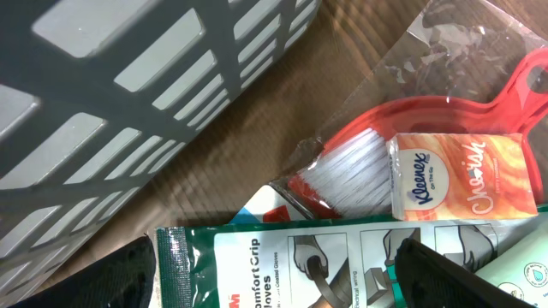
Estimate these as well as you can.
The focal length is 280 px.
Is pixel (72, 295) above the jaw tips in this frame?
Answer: no
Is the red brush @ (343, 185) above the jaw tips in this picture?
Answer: yes
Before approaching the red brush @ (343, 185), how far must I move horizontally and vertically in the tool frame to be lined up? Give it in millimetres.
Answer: right: 50 mm / down: 38 mm
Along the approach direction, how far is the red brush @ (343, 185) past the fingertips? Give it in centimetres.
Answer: 10.3 cm
